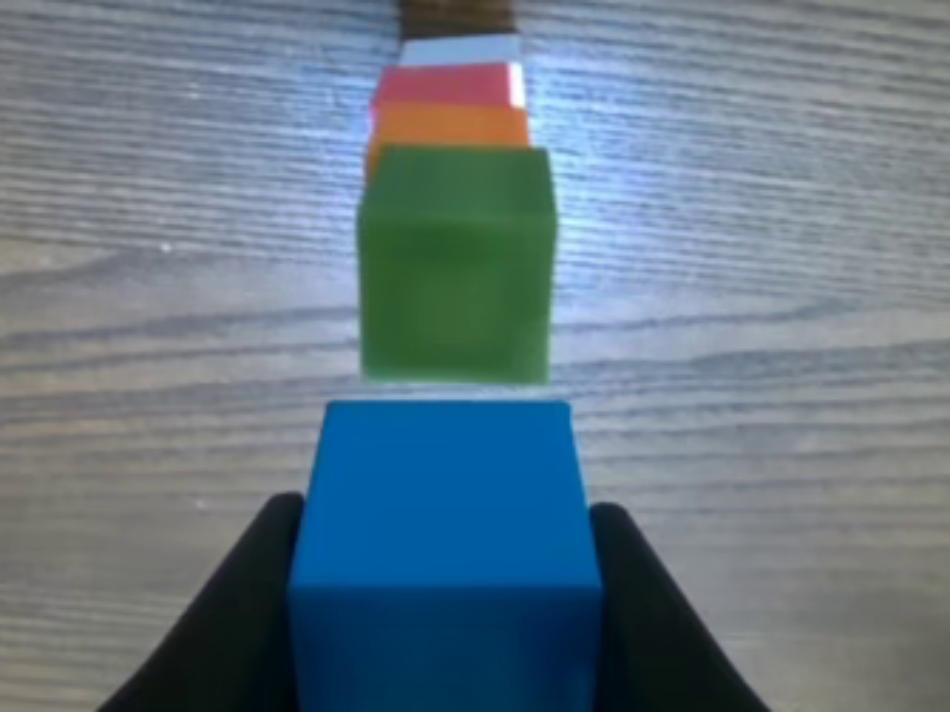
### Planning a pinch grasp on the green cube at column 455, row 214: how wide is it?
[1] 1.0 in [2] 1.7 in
[1]

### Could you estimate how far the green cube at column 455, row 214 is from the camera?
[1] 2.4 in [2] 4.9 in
[2]

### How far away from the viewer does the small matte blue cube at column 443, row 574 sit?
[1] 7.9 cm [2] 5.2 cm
[1]

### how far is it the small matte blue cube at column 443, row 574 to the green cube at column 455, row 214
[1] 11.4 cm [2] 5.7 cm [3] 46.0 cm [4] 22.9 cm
[2]

